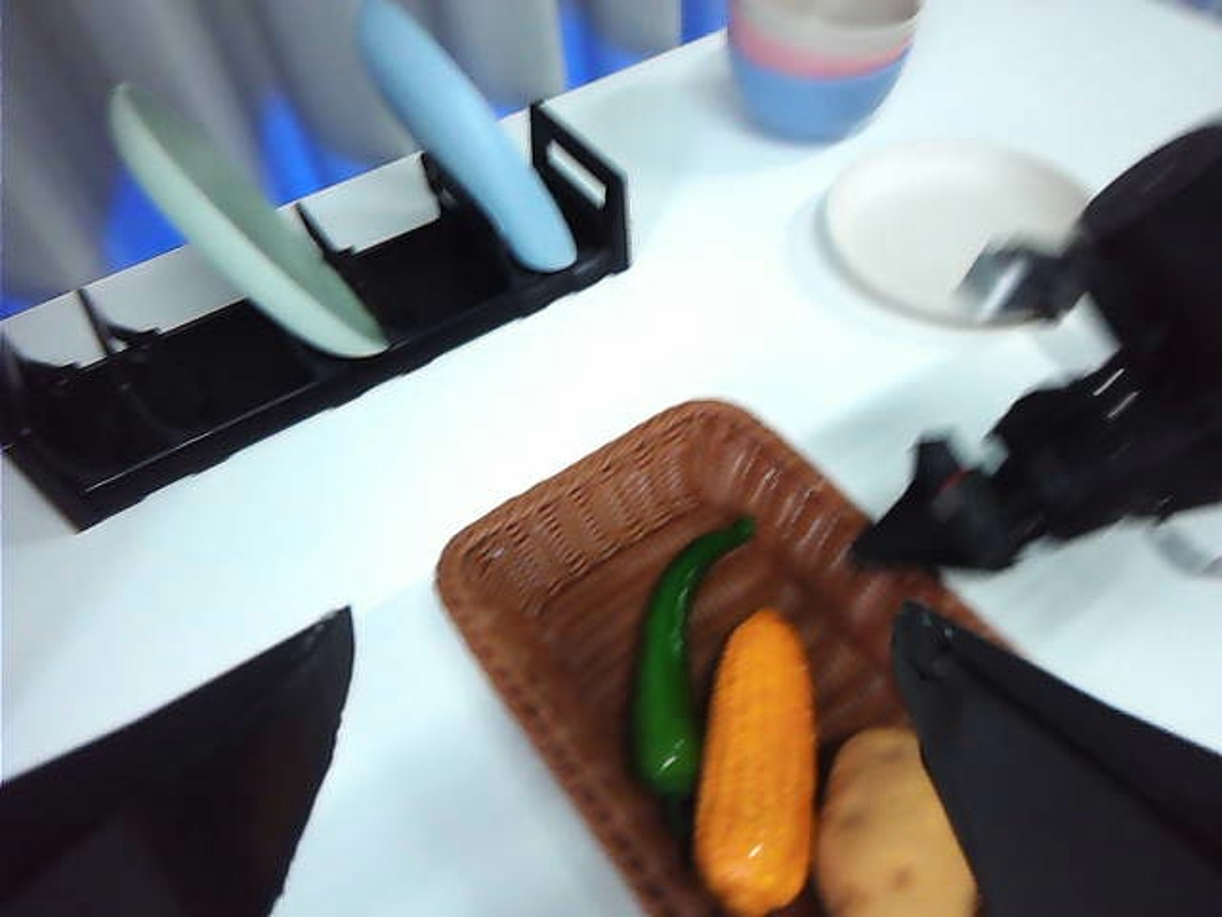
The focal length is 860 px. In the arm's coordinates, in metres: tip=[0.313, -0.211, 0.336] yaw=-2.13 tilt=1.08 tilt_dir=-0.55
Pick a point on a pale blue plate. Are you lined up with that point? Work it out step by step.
Pale blue plate: pixel (468, 132)
Spot straight below the gripper: below the image
Offset right in the image ≈ -0.087 m
Offset up in the image ≈ 0.383 m
Image right, in the arm's axes = (cos(yaw), sin(yaw)) = (cos(-2.13), sin(-2.13)) = (-0.531, -0.848)
Image up, in the arm's axes = (-sin(yaw), cos(yaw)) = (0.848, -0.531)
Move = offset right × image right + offset up × image up = -0.087 × (-0.531, -0.848) + 0.383 × (0.848, -0.531) = (0.371, -0.130) m
Goal = tip + move = (0.313, -0.211) + (0.371, -0.130) = (0.684, -0.341) m
Distance to move = √(0.371² + (-0.130)²) = 0.393 m
Lined up (within 0.02 m)? 0.393 ≥ 0.02, so no
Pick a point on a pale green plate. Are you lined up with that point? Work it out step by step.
Pale green plate: pixel (220, 220)
Spot straight below the gripper: below the image
Offset right in the image ≈ -0.205 m
Offset up in the image ≈ 0.313 m
Image right, in the arm's axes = (cos(yaw), sin(yaw)) = (cos(-2.13), sin(-2.13)) = (-0.531, -0.848)
Image up, in the arm's axes = (-sin(yaw), cos(yaw)) = (0.848, -0.531)
Move = offset right × image right + offset up × image up = -0.205 × (-0.531, -0.848) + 0.313 × (0.848, -0.531) = (0.374, 0.008) m
Goal = tip + move = (0.313, -0.211) + (0.374, 0.008) = (0.687, -0.203) m
Distance to move = √(0.374² + 0.008²) = 0.374 m
Lined up (within 0.02 m)? 0.374 ≥ 0.02, so no
